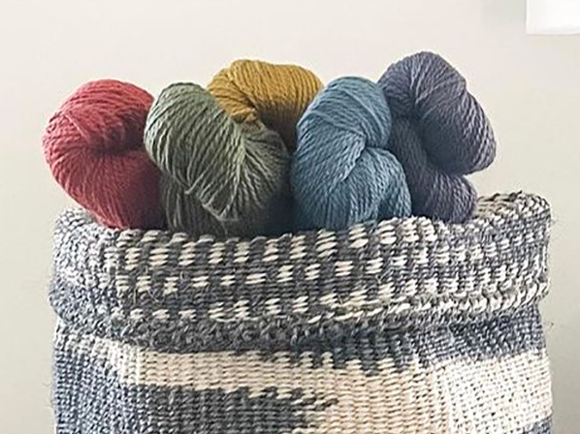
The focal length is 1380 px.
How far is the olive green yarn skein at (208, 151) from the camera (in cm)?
73.4
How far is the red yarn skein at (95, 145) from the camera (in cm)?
77.4
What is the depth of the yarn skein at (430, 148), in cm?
80.7
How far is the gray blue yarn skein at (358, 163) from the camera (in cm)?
75.7
